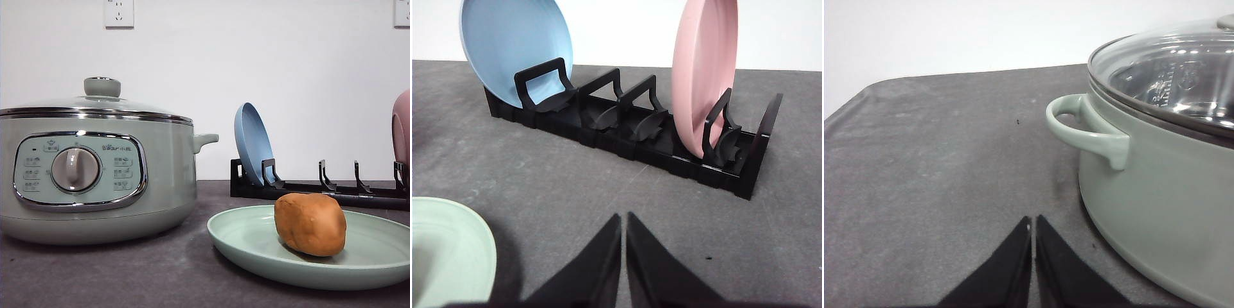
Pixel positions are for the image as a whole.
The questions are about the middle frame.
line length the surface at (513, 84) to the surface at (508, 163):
14.6 centimeters
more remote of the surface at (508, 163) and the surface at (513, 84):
the surface at (513, 84)
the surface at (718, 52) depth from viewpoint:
38.4 centimeters
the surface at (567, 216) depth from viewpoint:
28.8 centimeters
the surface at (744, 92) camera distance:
56.6 centimeters
